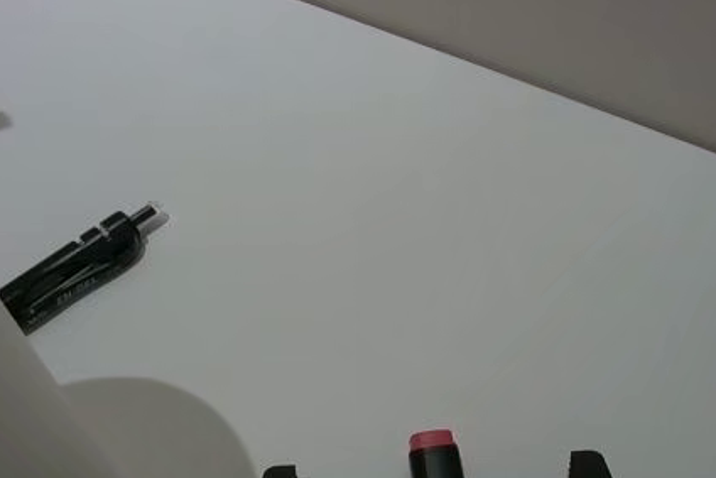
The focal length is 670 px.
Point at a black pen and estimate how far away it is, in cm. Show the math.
Pixel: (73, 271)
Edges: (71, 240), (102, 286)
Apparent size = √((102 − 71)² + (286 − 240)²) = 55 px
Real size ≈ 1.8 cm
Depth = focal length × real size / apparent size = 670 × 1.8 / 55 = 21.9 cm
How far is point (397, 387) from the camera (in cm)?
20.9
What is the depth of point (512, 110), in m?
0.268
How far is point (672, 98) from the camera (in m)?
0.255
